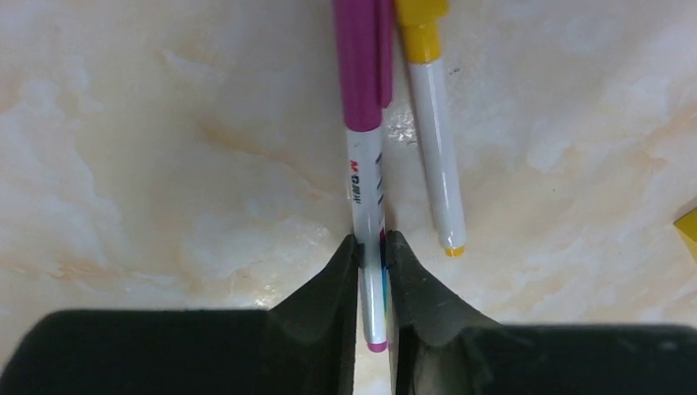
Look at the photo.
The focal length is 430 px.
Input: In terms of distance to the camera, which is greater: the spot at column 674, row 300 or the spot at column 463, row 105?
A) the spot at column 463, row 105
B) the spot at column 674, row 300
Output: B
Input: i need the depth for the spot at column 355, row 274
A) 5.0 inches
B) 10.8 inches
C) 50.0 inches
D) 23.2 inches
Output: A
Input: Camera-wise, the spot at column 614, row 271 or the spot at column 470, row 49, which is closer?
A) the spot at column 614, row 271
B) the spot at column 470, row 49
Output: B
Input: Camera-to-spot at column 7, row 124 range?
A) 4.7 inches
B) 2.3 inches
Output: A
